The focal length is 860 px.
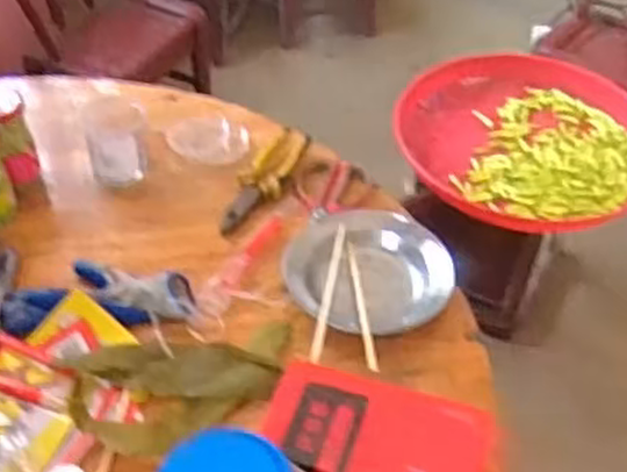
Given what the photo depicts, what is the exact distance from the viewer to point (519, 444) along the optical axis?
61.50 inches

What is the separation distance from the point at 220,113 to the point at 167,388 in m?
0.456

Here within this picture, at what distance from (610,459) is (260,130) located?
2.937 ft

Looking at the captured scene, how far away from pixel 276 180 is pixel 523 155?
0.595m

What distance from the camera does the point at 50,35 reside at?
1924mm

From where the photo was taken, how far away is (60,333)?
0.933 meters

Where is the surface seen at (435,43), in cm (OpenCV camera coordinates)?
(34.2, -53.8, 245.3)

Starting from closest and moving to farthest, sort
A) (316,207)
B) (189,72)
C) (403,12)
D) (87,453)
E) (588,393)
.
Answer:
(87,453)
(316,207)
(588,393)
(189,72)
(403,12)

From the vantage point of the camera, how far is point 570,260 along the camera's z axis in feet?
6.041

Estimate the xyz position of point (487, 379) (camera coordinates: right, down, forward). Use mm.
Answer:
(182, 151, 914)

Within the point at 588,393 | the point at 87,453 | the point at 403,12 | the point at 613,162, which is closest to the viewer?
the point at 87,453

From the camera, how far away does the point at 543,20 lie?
2.353m

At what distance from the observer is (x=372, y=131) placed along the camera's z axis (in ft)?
8.444

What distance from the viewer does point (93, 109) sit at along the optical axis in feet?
3.549

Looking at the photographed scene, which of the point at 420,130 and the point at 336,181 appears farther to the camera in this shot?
the point at 420,130

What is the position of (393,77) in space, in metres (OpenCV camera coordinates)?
(0.227, -0.455, 2.506)

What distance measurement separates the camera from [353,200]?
110.6 centimetres

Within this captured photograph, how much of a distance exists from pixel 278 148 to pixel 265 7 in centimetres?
145.0

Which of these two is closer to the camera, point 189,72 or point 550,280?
point 550,280

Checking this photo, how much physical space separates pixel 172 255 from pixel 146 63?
3.647 ft

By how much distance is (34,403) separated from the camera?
872 mm

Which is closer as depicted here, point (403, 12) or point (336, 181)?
point (336, 181)

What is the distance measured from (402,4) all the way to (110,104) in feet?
4.922
